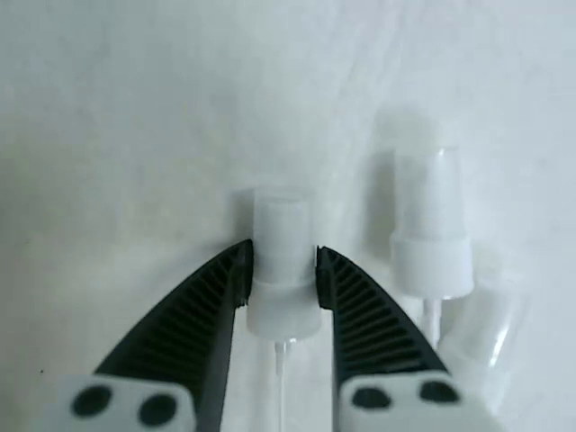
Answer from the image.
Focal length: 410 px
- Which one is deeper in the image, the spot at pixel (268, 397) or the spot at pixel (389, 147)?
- the spot at pixel (268, 397)
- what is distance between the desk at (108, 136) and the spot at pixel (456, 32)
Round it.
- approximately 0.14 m
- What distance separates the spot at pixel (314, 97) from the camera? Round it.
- approximately 0.15 m
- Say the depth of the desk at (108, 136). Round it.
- approximately 0.15 m
